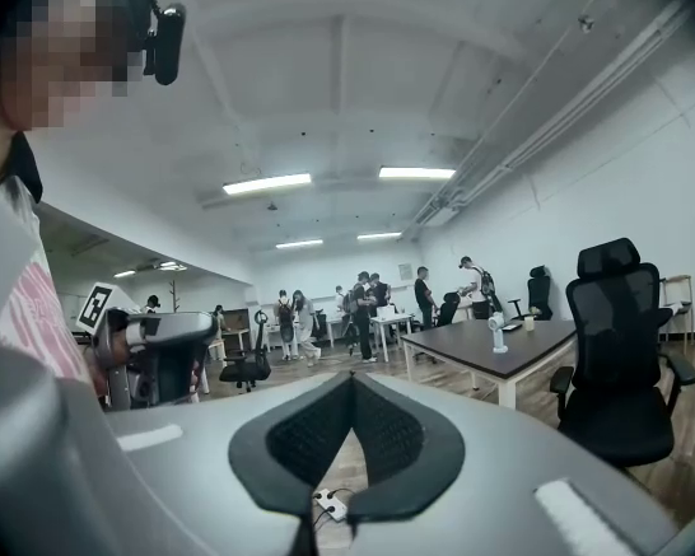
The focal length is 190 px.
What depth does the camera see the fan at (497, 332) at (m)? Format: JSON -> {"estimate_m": 0.77}
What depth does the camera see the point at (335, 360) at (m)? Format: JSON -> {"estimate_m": 3.83}
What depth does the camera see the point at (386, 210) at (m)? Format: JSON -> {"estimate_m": 4.91}
